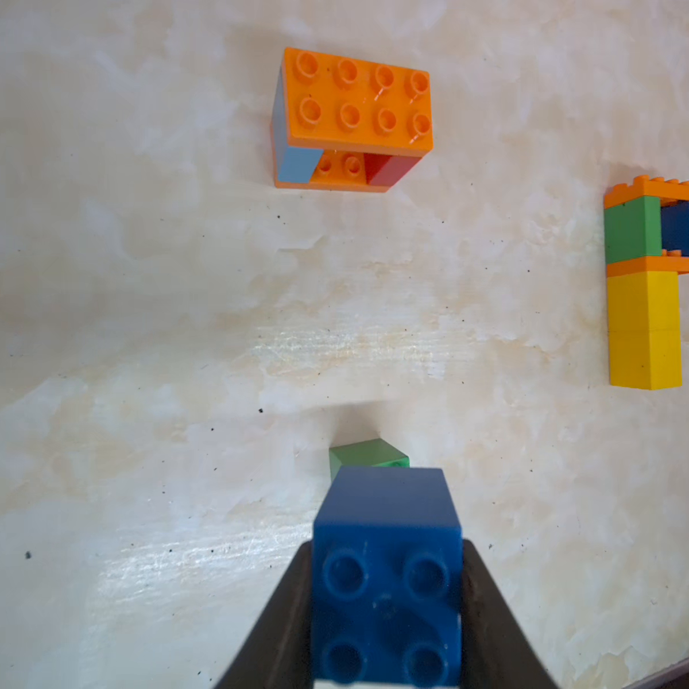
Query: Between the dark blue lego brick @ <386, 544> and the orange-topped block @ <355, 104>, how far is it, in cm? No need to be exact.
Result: 15 centimeters.
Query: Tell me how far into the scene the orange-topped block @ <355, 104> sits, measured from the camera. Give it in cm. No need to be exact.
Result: 16 centimeters.
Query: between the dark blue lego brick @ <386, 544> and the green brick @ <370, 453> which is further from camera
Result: The green brick.
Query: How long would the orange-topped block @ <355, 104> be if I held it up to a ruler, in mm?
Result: 63 millimeters.
